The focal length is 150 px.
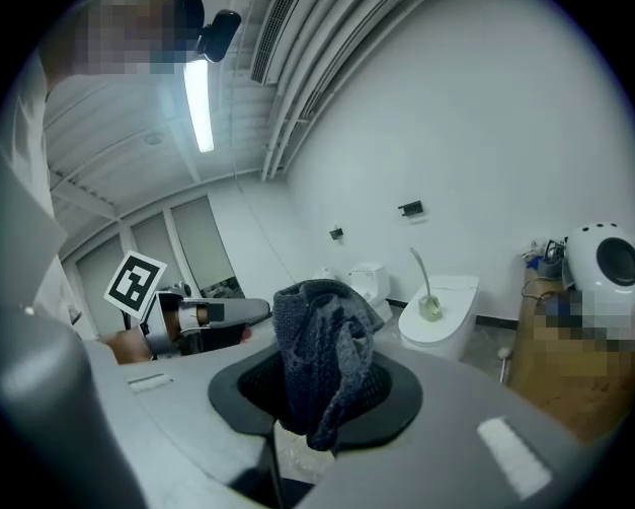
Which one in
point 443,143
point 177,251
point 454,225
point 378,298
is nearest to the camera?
point 443,143

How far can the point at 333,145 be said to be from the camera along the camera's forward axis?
1.613 meters

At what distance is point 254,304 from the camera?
181 mm

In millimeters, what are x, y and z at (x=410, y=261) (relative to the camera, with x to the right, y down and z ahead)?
(923, 63, 1370)

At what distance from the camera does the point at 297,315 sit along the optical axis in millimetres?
77

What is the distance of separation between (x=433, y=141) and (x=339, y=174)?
111.3 cm

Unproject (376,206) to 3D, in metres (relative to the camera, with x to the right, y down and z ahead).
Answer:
(0.611, -0.503, 1.491)

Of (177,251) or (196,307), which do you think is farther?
(177,251)

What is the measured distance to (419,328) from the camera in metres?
0.696

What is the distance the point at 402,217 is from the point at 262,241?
91.13 inches

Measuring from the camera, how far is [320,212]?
2392 mm

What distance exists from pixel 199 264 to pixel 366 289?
2.713 m

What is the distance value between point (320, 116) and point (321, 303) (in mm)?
2317

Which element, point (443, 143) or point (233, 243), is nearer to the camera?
point (443, 143)

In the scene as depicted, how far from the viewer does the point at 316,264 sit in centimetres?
312.9

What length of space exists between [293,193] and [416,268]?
8.325 feet

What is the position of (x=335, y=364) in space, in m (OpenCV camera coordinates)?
(0.010, 0.058, 0.069)

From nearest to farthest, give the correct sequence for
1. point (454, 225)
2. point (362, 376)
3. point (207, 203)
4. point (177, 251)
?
1. point (362, 376)
2. point (454, 225)
3. point (177, 251)
4. point (207, 203)

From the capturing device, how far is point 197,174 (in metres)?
1.924

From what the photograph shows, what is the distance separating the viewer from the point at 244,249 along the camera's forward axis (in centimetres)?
258.3

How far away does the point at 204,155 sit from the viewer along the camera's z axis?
1.760 meters

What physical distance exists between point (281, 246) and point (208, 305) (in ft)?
9.163

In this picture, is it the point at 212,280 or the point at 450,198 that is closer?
the point at 450,198
